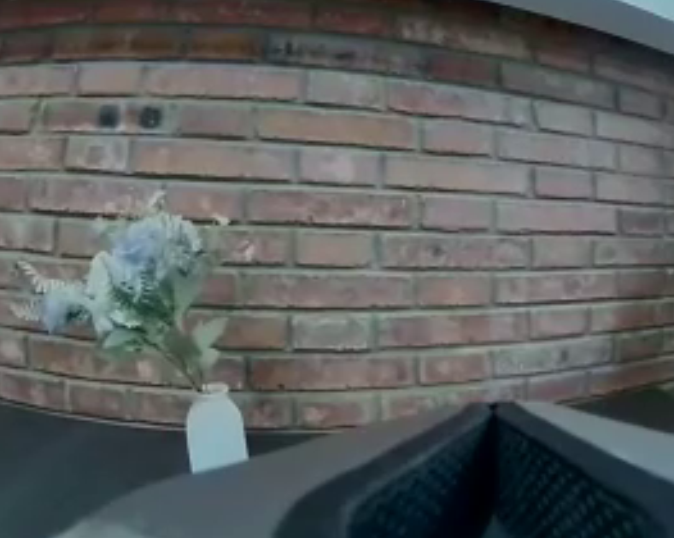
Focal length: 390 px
Input: i need the depth for the surface at (x=444, y=267)
Output: 0.553 metres
Input: How far does the camera sit from the surface at (x=549, y=80)?
Output: 0.517 metres
Input: Can you tell how far the surface at (x=275, y=16) is from the camera?
Output: 0.525 metres
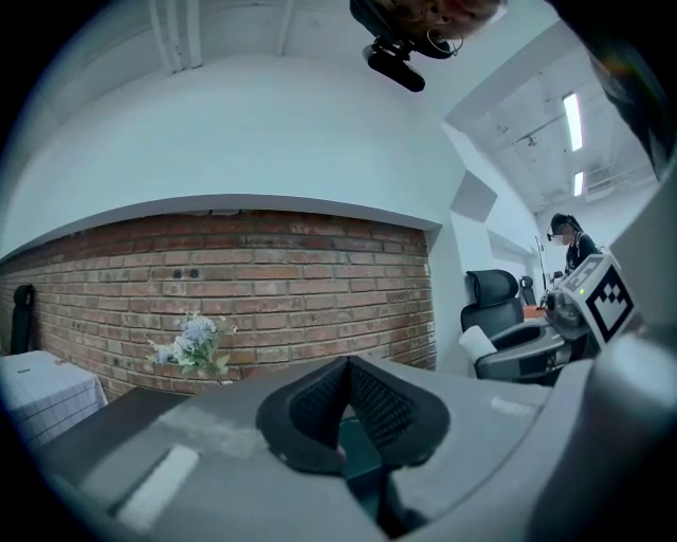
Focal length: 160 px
Input: i need the depth for the surface at (x=455, y=232)
Output: 0.642 metres
Input: How far does the camera sit from the surface at (x=457, y=162)?
Output: 0.564 metres
Input: Can you tell how far the surface at (x=471, y=255) is from the camera?
Output: 0.658 metres
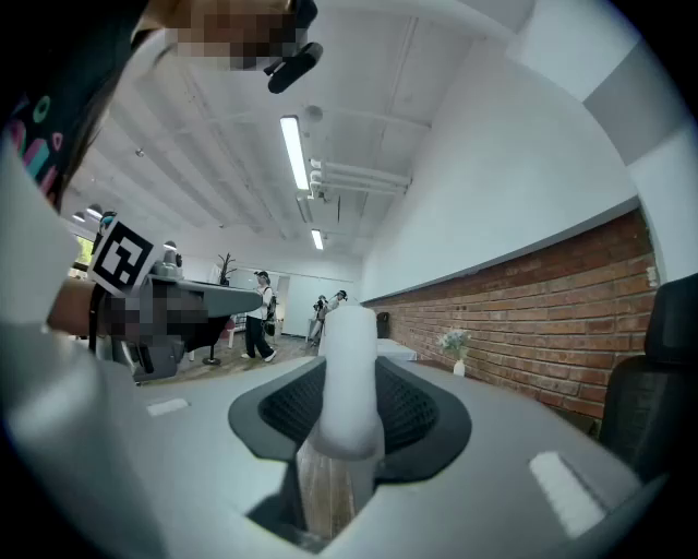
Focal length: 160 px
Input: i need the depth for the surface at (x=327, y=273)
Output: 5.264 metres
Input: How far does the camera sit from the surface at (x=212, y=355)?
Output: 1.927 metres
Input: Can you tell how far the surface at (x=308, y=137) is from the camera?
Output: 1.686 metres
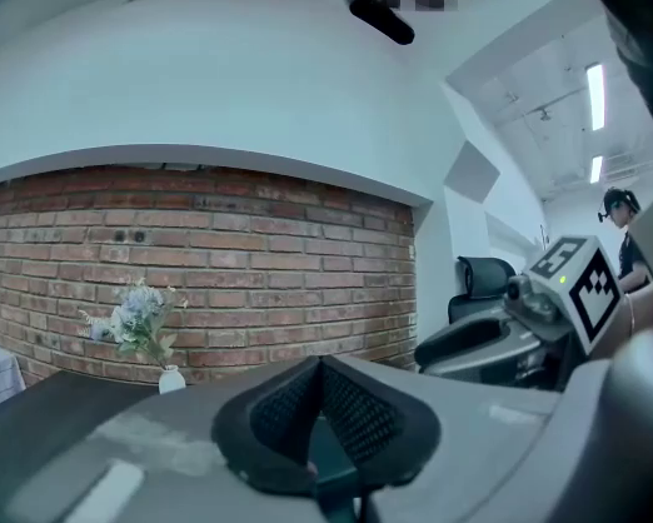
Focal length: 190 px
Input: i need the depth for the surface at (x=229, y=188)
Output: 0.527 metres
Input: How far does the camera sit from the surface at (x=169, y=159)?
Output: 0.397 metres
Input: Can you tell how far the surface at (x=423, y=244) is from the camera?
Output: 0.798 metres
